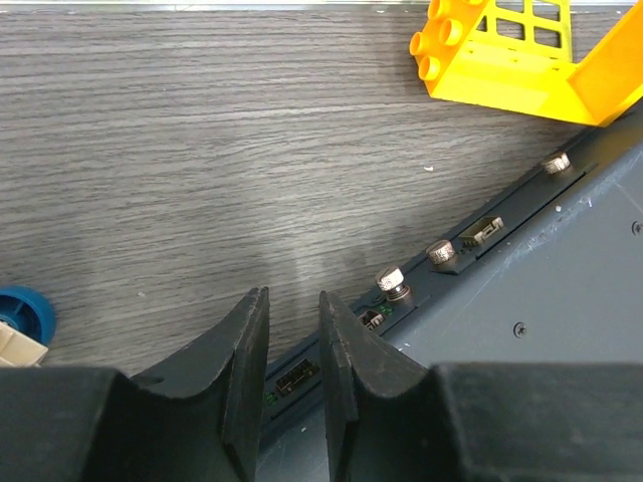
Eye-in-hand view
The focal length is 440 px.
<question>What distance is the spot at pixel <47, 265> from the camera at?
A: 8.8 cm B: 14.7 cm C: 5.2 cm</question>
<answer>B</answer>
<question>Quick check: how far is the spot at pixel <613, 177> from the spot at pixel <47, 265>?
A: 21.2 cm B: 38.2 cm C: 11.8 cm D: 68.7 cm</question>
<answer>A</answer>
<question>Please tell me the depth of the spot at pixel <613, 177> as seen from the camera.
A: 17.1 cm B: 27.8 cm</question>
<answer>A</answer>
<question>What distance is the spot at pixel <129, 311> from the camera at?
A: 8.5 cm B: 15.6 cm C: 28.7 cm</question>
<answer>B</answer>
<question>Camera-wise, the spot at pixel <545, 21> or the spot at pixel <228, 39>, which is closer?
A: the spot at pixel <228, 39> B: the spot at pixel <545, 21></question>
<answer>A</answer>
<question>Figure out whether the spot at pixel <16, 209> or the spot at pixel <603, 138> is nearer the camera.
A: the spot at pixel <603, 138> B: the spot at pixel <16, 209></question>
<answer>B</answer>
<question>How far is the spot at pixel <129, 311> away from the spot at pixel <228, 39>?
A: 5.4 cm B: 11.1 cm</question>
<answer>B</answer>
